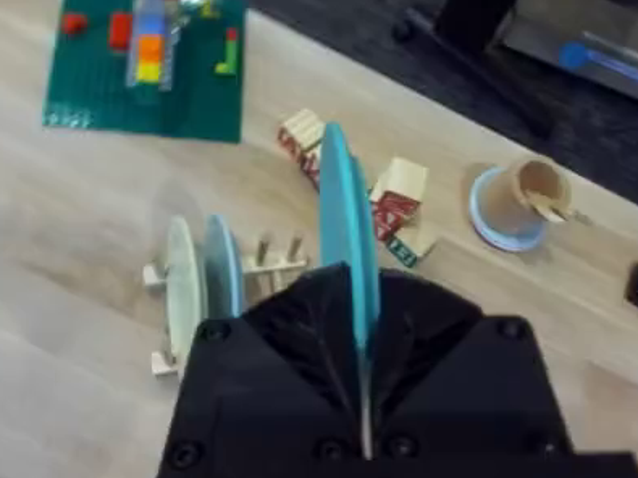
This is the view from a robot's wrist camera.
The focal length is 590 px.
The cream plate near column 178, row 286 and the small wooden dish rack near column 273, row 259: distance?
~0.097 m
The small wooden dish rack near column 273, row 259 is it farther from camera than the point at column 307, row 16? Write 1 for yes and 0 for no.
0
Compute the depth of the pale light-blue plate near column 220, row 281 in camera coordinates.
~0.394 m
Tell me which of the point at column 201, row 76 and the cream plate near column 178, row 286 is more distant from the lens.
The point at column 201, row 76
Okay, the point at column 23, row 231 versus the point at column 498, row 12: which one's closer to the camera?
The point at column 23, row 231
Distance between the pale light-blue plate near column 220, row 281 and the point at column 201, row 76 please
~0.232 m
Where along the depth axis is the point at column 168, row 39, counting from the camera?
~0.471 m
